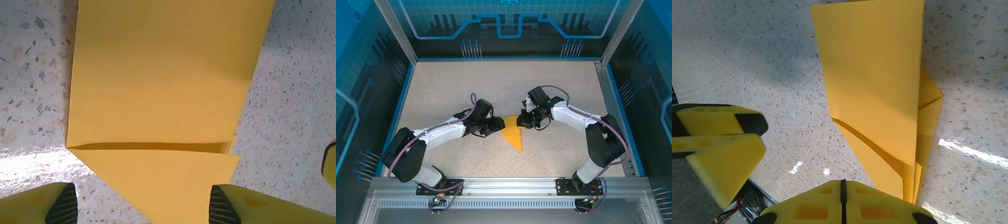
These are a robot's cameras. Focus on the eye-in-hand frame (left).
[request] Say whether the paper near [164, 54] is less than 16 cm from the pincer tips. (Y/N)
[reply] Y.
